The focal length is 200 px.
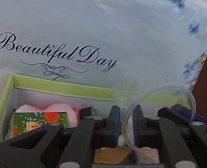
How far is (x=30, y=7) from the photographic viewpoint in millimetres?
222

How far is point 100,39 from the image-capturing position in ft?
0.85

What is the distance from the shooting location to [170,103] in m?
0.32

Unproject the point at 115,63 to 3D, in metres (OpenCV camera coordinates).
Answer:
(0.016, -0.028, 0.279)

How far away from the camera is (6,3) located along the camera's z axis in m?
0.21

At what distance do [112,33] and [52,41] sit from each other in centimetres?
8.1

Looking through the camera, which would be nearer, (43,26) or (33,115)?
(33,115)

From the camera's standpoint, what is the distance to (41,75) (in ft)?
0.90

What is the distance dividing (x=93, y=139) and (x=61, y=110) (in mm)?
184

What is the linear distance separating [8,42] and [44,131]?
7.65 inches

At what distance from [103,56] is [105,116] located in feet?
0.32

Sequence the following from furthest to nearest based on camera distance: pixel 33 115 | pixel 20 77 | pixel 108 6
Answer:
pixel 20 77 > pixel 108 6 > pixel 33 115

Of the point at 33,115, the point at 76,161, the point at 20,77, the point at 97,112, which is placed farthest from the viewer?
the point at 97,112

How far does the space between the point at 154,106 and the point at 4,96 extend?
0.732ft

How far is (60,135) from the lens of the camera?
0.307 feet

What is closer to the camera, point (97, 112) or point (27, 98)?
point (27, 98)

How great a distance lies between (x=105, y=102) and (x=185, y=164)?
0.23 metres

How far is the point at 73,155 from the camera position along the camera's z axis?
72mm

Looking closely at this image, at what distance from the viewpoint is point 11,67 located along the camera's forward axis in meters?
0.26

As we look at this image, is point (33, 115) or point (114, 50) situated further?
point (114, 50)

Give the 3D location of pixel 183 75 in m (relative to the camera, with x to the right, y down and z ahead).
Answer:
(0.133, -0.013, 0.309)

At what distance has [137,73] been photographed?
0.29 meters

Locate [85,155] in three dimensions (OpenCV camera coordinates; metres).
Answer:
(-0.007, 0.027, 0.072)
